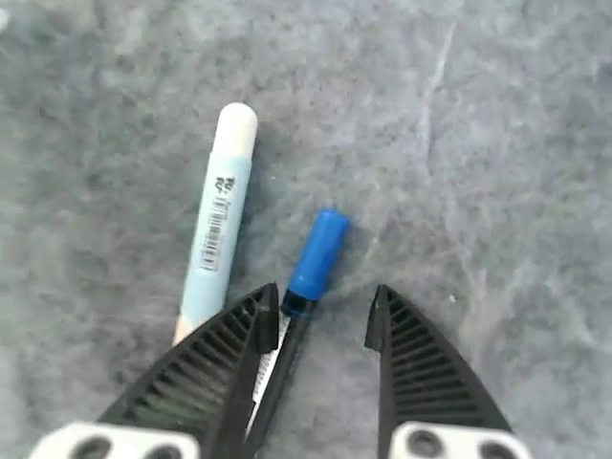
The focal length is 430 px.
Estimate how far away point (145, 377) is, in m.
0.091
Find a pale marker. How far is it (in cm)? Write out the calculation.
Pixel: (221, 225)
Edges: (197, 220), (238, 228)
Apparent size = √((238 - 197)² + (228 - 220)²) = 42 px
Real size ≈ 1.2 cm
Distance from the camera = focal length × real size / apparent size = 430 × 1.2 / 42 = 12.3 cm
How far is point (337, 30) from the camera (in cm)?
13.3
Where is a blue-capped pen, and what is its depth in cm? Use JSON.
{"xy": [318, 251], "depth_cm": 12.3}
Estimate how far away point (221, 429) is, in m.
0.081
